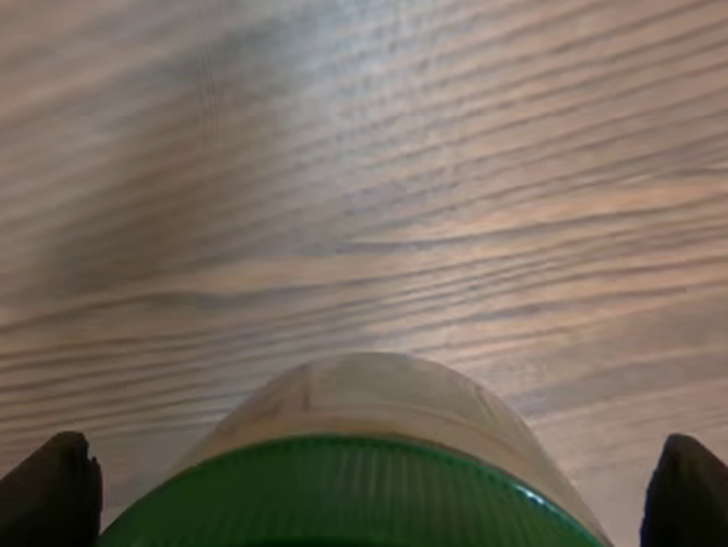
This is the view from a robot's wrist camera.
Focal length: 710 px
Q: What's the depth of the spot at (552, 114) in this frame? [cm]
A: The camera is 25.8 cm from the spot at (552, 114).
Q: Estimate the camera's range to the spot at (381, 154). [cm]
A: 25.3 cm.
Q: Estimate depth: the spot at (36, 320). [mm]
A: It's about 249 mm away.
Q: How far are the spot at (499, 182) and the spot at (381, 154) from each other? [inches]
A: I'd say 1.8 in.
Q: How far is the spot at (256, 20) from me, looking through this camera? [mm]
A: 237 mm.
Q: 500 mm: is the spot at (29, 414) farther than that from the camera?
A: Nope.
